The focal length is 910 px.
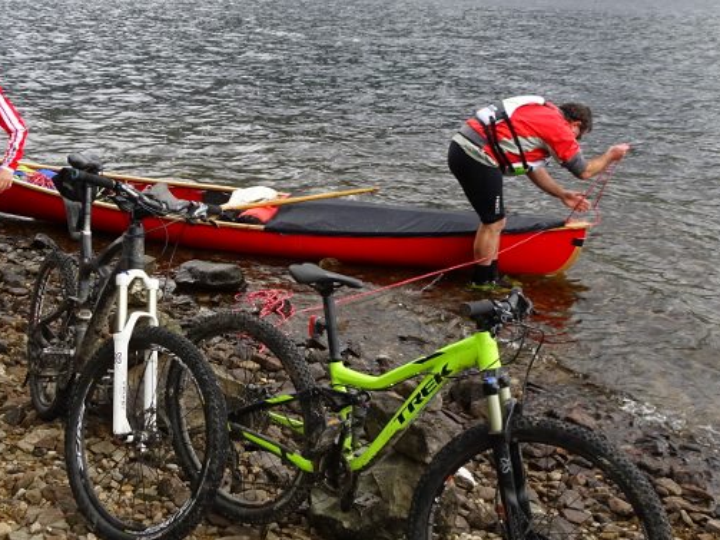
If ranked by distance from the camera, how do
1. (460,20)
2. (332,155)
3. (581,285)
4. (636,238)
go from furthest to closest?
(460,20), (332,155), (636,238), (581,285)

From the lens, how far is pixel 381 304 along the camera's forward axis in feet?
48.6

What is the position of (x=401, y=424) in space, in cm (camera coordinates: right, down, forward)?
(25, 97, 589)

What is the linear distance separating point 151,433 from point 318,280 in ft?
5.01

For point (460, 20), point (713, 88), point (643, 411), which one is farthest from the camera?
point (460, 20)

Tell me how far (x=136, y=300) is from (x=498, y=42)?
2371 inches

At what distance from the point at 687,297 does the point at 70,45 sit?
4729cm

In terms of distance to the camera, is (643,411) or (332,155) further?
(332,155)

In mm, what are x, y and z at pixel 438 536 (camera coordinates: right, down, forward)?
(508, 1757, 6221)

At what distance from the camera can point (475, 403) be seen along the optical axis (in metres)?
10.1

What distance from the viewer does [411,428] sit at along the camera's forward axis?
669 centimetres

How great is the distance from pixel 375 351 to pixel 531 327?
2.53m

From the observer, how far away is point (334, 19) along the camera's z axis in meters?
77.7

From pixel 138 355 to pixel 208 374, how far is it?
0.72m

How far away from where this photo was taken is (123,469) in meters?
6.70

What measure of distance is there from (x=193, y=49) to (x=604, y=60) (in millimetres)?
24098

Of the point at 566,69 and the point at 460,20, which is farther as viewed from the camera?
the point at 460,20

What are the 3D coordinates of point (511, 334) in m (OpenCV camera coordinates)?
(2.06, 0.87, 12.87)

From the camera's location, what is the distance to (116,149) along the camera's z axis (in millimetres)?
26207

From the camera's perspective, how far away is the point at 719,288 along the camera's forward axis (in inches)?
646

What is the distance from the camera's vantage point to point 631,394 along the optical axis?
1189cm

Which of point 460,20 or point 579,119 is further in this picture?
point 460,20

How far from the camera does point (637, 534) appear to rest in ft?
17.1
